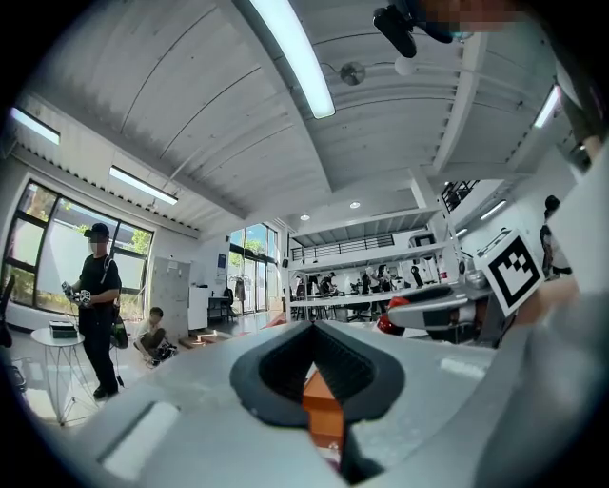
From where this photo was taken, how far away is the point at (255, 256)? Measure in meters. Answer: The point at (255, 256) sits about 5.914 meters away.
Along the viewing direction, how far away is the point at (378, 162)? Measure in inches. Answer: Estimated at 73.8 inches.
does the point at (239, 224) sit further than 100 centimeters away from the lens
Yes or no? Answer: yes
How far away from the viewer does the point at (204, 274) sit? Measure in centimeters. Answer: It's roughly 347.8 centimeters from the lens.
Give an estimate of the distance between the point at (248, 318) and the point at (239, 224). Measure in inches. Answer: They're about 125.2 inches apart.
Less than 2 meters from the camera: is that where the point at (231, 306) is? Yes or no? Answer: no
